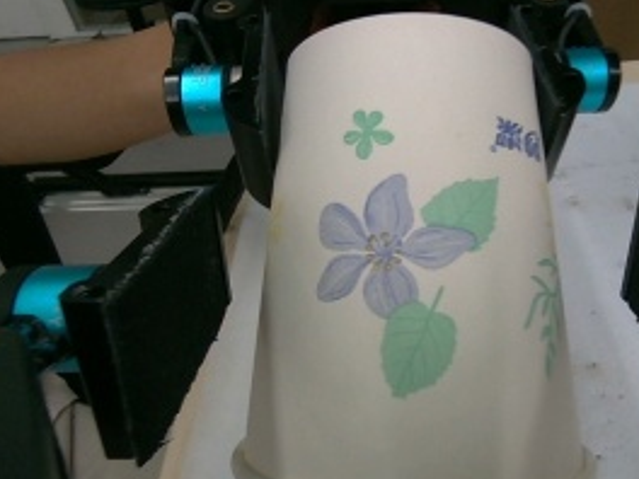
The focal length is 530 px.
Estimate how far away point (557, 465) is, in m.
0.080
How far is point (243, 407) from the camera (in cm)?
27.1
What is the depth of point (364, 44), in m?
0.088
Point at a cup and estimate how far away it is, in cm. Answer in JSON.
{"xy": [412, 434], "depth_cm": 7.5}
